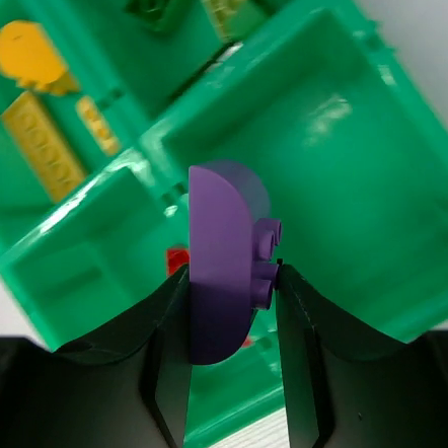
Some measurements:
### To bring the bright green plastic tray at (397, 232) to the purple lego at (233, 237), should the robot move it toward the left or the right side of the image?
left

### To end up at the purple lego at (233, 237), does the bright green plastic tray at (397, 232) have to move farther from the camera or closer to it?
closer

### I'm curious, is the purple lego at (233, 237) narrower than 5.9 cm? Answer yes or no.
Yes.

